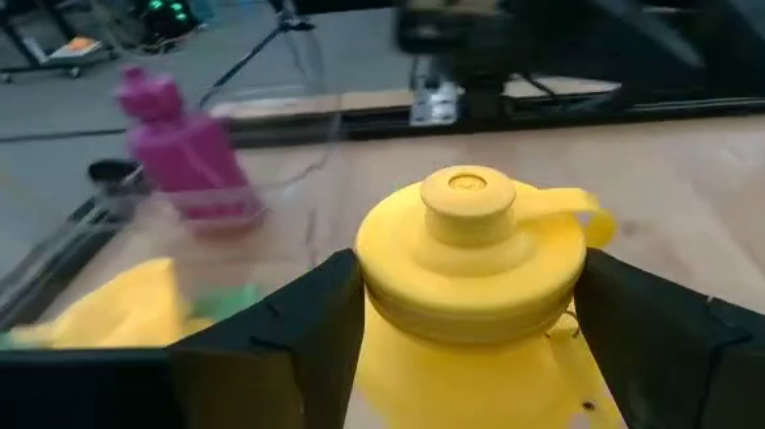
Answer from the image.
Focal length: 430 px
Taking the small purple plastic bottle at (181, 148) as reference, the yellow bottle at (477, 362) appears on the right side in the photo.
In image terms, the vertical direction the yellow bottle at (477, 362) must move to reach the small purple plastic bottle at (181, 148) is up.
Pushing the small purple plastic bottle at (181, 148) to the yellow bottle at (477, 362) moves it, in depth from the camera, closer
